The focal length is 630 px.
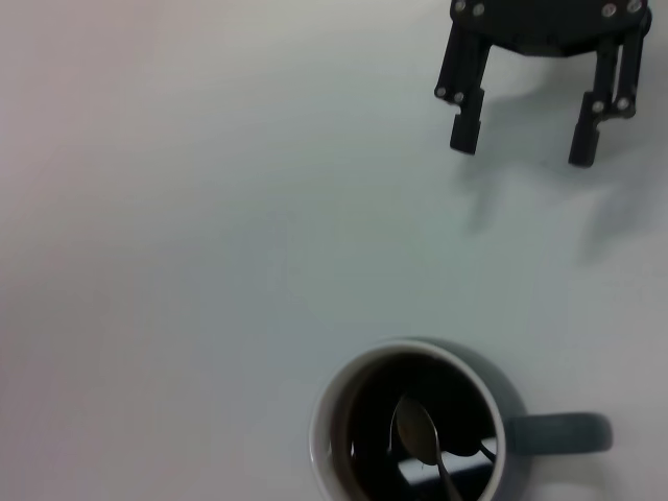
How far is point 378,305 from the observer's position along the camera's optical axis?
0.325 m

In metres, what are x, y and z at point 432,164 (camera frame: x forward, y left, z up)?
(0.335, -0.056, 0.047)

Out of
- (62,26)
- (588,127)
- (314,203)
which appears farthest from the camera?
(62,26)

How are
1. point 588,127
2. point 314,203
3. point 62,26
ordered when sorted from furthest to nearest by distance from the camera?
point 62,26 > point 314,203 > point 588,127

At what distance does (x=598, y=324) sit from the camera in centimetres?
28.6

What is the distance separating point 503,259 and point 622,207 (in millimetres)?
58

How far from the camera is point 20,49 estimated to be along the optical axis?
0.505m

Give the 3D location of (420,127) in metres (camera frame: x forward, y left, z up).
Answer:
(0.344, -0.050, 0.068)

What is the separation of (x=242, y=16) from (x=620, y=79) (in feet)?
0.820

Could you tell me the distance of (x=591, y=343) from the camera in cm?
28.5

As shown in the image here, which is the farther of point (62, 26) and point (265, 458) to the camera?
point (62, 26)

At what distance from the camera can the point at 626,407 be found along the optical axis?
27.3 centimetres

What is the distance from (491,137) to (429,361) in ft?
0.397

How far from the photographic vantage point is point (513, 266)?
0.306m

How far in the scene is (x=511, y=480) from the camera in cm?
28.4

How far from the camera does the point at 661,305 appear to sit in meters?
0.279

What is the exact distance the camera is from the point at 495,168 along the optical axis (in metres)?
0.322

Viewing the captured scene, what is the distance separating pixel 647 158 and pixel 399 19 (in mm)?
157

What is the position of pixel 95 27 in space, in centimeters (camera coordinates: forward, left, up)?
(46.8, 16.9, 16.5)

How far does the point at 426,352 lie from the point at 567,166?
0.384 feet

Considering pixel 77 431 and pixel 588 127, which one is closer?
pixel 588 127

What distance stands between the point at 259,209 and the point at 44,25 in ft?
0.888
